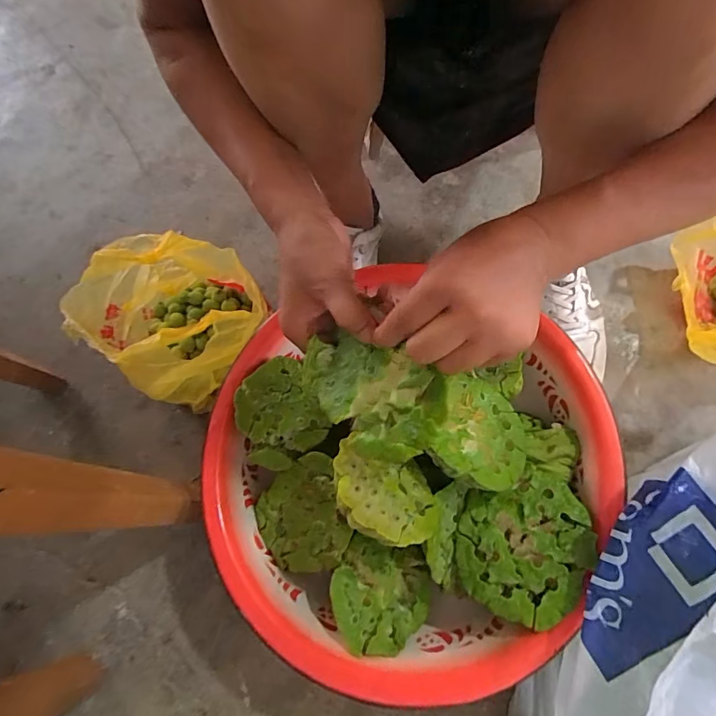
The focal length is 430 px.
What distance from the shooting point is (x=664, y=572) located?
285 mm

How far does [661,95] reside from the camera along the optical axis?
0.695ft

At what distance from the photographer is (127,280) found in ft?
1.637

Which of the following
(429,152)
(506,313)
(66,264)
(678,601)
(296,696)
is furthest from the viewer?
(66,264)

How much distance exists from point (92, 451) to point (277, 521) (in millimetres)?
254

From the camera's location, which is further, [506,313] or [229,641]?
[229,641]

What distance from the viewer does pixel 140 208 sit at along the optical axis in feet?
2.048

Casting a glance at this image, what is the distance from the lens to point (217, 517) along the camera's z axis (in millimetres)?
376

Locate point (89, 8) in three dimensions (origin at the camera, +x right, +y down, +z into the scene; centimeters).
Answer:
(-49.7, -65.4, 79.0)

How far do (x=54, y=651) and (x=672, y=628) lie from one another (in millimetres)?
535

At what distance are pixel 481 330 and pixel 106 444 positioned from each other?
0.462m

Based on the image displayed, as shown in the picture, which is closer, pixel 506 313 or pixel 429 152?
pixel 506 313

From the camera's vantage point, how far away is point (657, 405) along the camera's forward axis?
18.33 inches

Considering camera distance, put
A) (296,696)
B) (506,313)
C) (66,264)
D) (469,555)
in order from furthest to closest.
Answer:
1. (66,264)
2. (296,696)
3. (469,555)
4. (506,313)

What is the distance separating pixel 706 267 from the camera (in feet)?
1.611

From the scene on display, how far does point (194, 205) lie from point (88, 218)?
0.146 metres

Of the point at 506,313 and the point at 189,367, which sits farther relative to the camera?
the point at 189,367

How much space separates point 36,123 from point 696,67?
2.826 ft

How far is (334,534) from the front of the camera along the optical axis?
36.9 cm

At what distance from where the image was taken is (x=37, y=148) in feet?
2.185

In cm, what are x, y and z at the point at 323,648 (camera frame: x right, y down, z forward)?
(-2.4, 21.2, 34.2)

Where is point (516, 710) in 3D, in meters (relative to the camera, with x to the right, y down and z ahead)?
(0.131, 0.284, 0.371)

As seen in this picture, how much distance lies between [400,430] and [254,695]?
1.009ft
